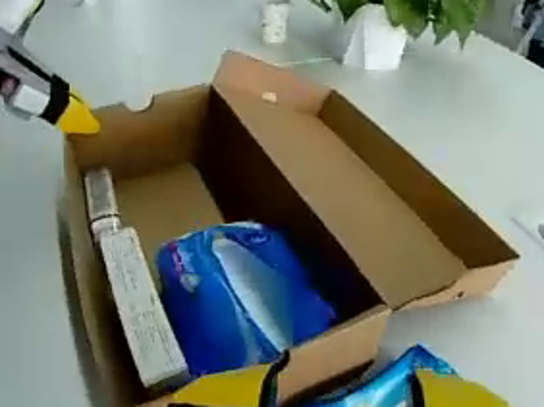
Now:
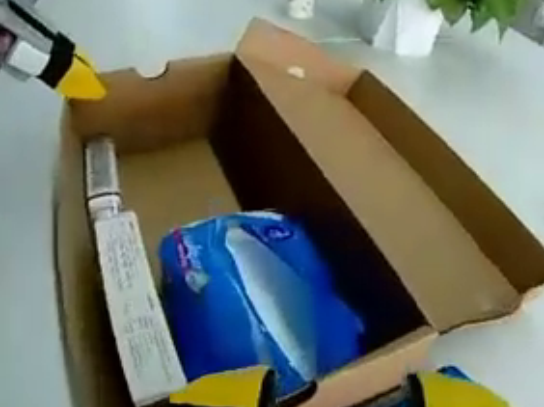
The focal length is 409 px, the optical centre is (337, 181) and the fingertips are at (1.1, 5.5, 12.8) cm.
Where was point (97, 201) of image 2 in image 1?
[99, 223]
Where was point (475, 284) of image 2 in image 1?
[432, 270]
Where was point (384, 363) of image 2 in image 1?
[348, 335]
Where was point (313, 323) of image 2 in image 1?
[289, 308]
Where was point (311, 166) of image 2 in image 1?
[283, 181]
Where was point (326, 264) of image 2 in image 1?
[299, 261]
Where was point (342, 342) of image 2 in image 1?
[315, 323]
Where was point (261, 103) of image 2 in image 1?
[237, 128]
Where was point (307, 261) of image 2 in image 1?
[282, 259]
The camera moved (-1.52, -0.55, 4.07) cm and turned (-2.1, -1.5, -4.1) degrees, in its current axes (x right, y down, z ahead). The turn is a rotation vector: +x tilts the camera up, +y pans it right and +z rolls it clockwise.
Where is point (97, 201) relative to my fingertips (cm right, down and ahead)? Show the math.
Match in image 1: (99, 223)
Lens distortion: too large to triangulate
Depth ≈ 26.3 cm
Right of the camera ≈ -17.7 cm
Down from the camera ≈ 1.5 cm
Offset = (right, down, depth) − fingertips = (-17.7, 1.5, 26.3) − (1.1, 5.5, 12.8) = (-18.8, -4.0, 13.5) cm
Between the fingers? no
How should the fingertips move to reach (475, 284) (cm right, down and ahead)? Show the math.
Match in image 1: (432, 270)
Lens distortion: too large to triangulate
Depth ≈ 25.6 cm
Right of the camera ≈ 9.2 cm
Down from the camera ≈ 6.9 cm
Offset = (right, down, depth) − fingertips = (9.2, 6.9, 25.6) − (1.1, 5.5, 12.8) = (8.1, 1.4, 12.8) cm
Between the fingers? no
